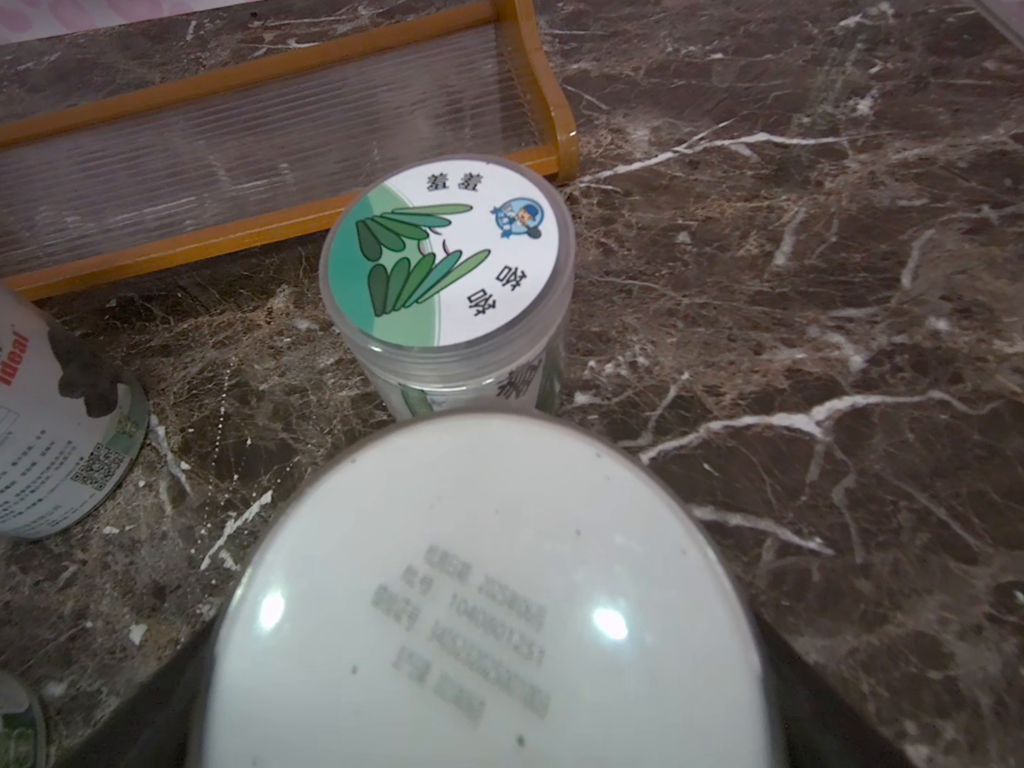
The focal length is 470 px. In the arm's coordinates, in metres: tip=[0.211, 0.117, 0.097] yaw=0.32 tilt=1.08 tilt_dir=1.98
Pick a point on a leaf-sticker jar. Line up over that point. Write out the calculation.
Leaf-sticker jar: pixel (446, 270)
Where the gripper would land: (475, 617)
Gap right in the image ≈ -0.010 m
Gap up in the image ≈ 0.092 m
Image right, in the arm's axes = (cos(yaw), sin(yaw)) = (cos(0.32), sin(0.32)) = (0.949, 0.315)
Image up, in the arm's axes = (-sin(yaw), cos(yaw)) = (-0.315, 0.949)
Move = gap right × image right + gap up × image up = -0.010 × (0.949, 0.315) + 0.092 × (-0.315, 0.949) = (-0.038, 0.084) m
Target = tip + move = (0.211, 0.117) + (-0.038, 0.084) = (0.173, 0.201) m
Distance to move = √((-0.038)² + 0.084²) = 0.092 m
Lined up before moving (within 0.02 m)? 0.092 ≥ 0.02, so no
